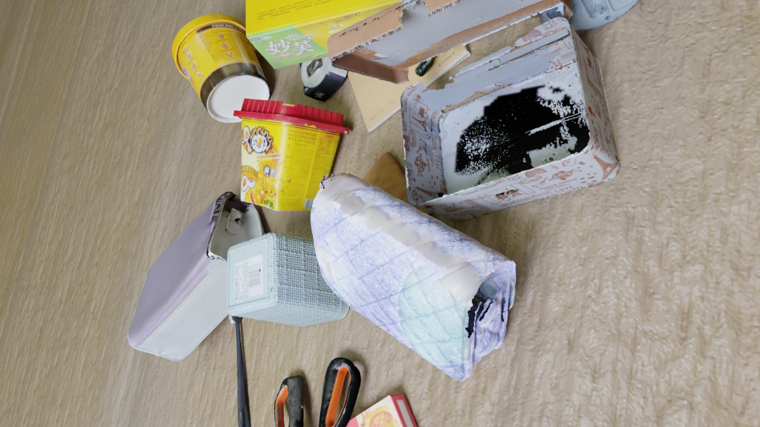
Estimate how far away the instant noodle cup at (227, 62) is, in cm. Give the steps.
Opposite edges: (177, 33), (240, 121)
Physical span ≈ 15.6 cm
Span in the image = sqrt((240 - 177)^2 + (121 - 33)^2) = 108 px
Focal length ≈ 540 px
Depth = focal length * physical span / span in the image = 540 * 15.6 / 108 = 78.0 cm
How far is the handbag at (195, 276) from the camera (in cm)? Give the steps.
Opposite edges: (233, 192), (160, 356)
Physical span ≈ 23.8 cm
Span in the image = sqrt((233 - 160)^2 + (356 - 192)^2) = 180 px
Depth = focal length * physical span / span in the image = 540 * 23.8 / 180 = 71.4 cm
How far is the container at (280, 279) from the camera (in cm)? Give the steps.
Opposite edges: (227, 304), (347, 305)
Physical span ≈ 13.4 cm
Span in the image = sqrt((347 - 227)^2 + (305 - 304)^2) = 120 px
Depth = focal length * physical span / span in the image = 540 * 13.4 / 120 = 60.3 cm
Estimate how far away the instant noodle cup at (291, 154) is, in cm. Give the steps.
Opposite edges: (241, 131), (349, 131)
Physical span ≈ 13.2 cm
Span in the image = 349 - 241 = 108 px
Depth = focal length * physical span / span in the image = 540 * 13.2 / 108 = 66.0 cm
